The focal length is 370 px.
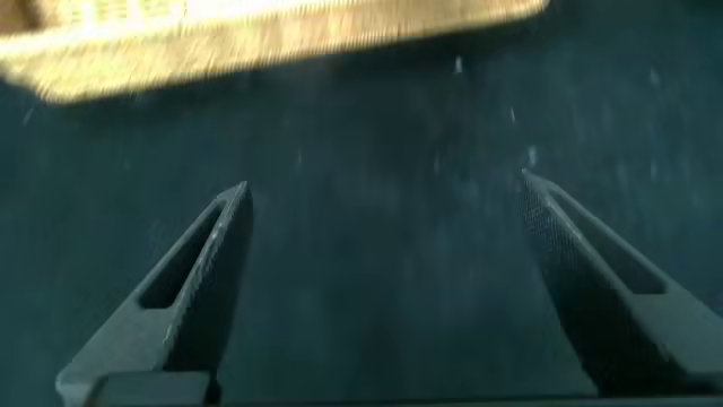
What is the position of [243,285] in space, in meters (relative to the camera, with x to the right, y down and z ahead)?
(-0.080, 0.060, 0.264)

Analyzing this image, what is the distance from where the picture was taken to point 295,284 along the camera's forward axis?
0.873ft

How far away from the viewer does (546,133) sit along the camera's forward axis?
28.4cm

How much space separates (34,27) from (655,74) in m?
0.466

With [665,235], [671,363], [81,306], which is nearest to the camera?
[671,363]

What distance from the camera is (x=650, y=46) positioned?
0.294m

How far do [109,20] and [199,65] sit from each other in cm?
7.2

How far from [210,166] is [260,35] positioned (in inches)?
3.89

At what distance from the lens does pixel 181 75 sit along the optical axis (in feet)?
0.859

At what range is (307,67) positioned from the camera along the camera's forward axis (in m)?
0.277

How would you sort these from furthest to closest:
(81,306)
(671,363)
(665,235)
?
(665,235) > (81,306) > (671,363)

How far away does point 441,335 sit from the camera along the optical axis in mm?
269

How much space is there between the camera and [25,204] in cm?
25.8

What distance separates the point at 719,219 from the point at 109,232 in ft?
1.538

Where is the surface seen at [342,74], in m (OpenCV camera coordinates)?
(-0.009, -0.098, 0.278)

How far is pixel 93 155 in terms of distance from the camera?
263 millimetres

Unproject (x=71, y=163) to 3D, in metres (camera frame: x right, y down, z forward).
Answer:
(-0.205, -0.028, 0.262)

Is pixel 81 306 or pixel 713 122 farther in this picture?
pixel 713 122

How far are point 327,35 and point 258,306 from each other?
19.9cm

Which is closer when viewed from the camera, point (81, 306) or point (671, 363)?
point (671, 363)

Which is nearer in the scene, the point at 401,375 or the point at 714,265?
the point at 401,375

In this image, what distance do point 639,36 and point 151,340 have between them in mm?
388

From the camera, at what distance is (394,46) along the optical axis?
0.282 metres
